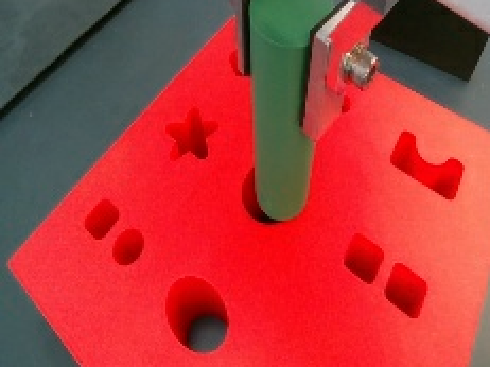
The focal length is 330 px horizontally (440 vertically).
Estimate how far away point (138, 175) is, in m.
0.216
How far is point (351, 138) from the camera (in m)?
0.222
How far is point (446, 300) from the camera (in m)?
0.170
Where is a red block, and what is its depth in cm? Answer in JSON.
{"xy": [365, 304], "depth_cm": 17.1}
